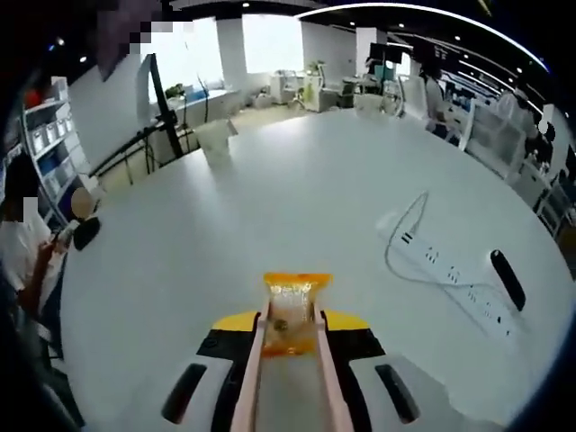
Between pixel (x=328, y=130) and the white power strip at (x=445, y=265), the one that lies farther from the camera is pixel (x=328, y=130).
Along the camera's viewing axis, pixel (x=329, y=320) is 8.9 cm out.
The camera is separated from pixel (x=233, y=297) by 17.4 cm.
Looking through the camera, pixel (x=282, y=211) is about 25.4 cm away.
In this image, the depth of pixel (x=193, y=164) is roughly 37.6 cm.
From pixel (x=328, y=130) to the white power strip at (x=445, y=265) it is 42.4 cm.
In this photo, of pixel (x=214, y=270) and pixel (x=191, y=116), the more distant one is pixel (x=191, y=116).
